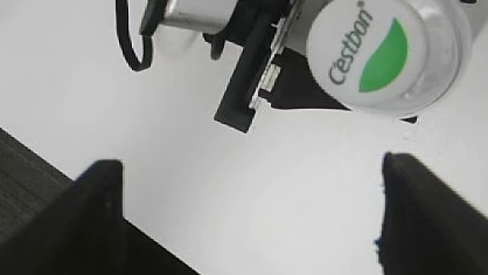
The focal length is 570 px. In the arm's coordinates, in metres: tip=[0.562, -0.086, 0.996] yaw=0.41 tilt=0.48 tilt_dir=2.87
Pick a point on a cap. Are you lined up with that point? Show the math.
Cap: pixel (375, 49)
Where the gripper would land: (391, 82)
Error right in the image ≈ 0.019 m (measured parallel to the ground, though from here the point appears left of the landing spot)
Error up in the image ≈ 0.030 m
Image right, in the arm's axes = (cos(yaw), sin(yaw)) = (cos(0.41), sin(0.41)) = (0.917, 0.399)
Image up, in the arm's axes = (-sin(yaw), cos(yaw)) = (-0.399, 0.917)
Move = error right · image right + error up · image up = 0.019 · (0.917, 0.399) + 0.030 · (-0.399, 0.917) = (0.005, 0.035) m
New position = tip + move = (0.562, -0.086) + (0.005, 0.035) = (0.567, -0.051) m
Length of the move = √(0.005² + 0.035²) = 0.035 m
Lined up (within 0.02 m)? 0.035 ≥ 0.02, so no
